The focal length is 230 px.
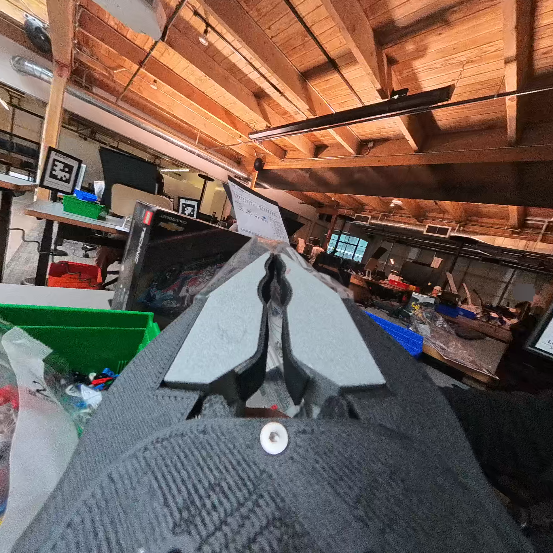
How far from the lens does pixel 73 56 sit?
4.490 metres

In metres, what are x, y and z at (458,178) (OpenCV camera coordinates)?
(2.919, -1.569, 3.712)

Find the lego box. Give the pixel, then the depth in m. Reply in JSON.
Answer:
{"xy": [167, 263], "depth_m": 0.398}

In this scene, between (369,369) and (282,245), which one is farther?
(282,245)

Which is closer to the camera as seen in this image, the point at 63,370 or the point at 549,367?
the point at 63,370

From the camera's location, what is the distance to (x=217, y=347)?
75 millimetres

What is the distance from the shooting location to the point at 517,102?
8.608ft

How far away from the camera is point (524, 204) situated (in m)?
3.138

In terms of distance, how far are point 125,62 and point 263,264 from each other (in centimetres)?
694.2

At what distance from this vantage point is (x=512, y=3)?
1.767 meters

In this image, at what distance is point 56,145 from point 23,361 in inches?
259.42

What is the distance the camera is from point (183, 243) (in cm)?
40.7

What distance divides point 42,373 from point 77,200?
5.965 feet

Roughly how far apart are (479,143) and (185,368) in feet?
16.731

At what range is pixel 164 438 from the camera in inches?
1.96

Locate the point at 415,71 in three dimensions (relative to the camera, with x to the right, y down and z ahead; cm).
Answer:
(174.6, -256.5, 290.8)

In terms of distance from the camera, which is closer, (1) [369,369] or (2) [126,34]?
(1) [369,369]

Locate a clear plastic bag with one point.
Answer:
(274, 338)

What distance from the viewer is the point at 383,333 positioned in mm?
79
